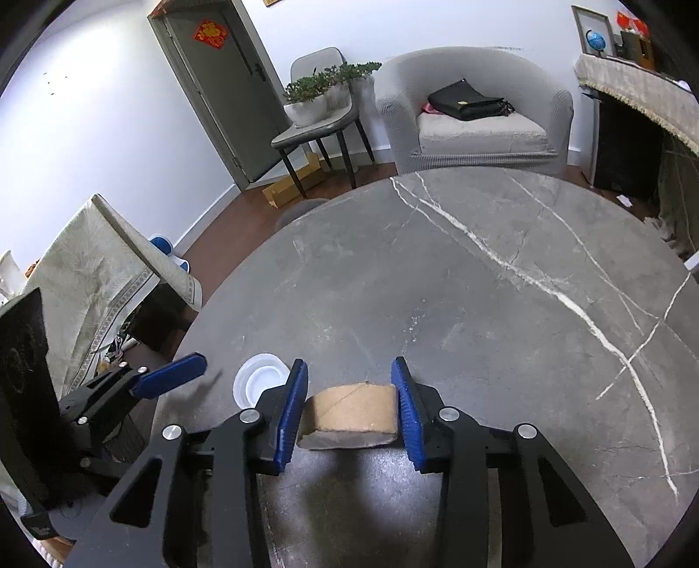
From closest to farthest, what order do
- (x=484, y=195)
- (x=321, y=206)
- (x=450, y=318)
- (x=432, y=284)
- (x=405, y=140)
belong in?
(x=450, y=318), (x=432, y=284), (x=484, y=195), (x=321, y=206), (x=405, y=140)

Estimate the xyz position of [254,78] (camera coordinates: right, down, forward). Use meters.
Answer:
(-0.929, -2.117, 1.874)

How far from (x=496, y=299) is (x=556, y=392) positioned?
0.069 metres

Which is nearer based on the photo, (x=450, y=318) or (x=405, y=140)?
(x=450, y=318)

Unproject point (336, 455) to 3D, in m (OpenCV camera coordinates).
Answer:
(-0.006, 0.083, 0.120)

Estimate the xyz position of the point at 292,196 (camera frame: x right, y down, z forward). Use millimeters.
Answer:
(-359, -615, 1587)

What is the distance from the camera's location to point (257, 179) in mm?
2266

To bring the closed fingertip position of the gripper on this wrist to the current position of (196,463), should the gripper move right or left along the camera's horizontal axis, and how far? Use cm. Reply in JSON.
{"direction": "left", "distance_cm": 4.7}

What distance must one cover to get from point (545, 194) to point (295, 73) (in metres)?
1.597

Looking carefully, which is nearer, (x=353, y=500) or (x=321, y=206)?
(x=353, y=500)

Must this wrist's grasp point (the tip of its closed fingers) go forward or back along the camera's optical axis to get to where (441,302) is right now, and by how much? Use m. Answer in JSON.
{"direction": "forward", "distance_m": 0.031}

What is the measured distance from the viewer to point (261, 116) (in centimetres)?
210.8

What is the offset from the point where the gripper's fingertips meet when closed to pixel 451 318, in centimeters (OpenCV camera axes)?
(6.0, -2.2, 2.2)

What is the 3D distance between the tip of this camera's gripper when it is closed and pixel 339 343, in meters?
0.038

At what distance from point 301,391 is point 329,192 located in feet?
5.044

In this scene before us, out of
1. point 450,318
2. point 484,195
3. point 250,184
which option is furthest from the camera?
point 250,184

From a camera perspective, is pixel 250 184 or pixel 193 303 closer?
pixel 193 303

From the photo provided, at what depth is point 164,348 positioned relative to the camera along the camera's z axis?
3.594ft

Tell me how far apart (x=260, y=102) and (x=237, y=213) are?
1281 mm

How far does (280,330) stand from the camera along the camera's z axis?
18.9 cm

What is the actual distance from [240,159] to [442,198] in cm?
238.9

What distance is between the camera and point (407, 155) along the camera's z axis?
0.832 m

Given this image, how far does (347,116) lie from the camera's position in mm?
1069

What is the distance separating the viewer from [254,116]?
2.037m

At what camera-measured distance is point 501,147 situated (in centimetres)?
70.1

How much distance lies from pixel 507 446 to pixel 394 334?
0.102 meters

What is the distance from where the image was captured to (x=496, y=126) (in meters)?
0.693
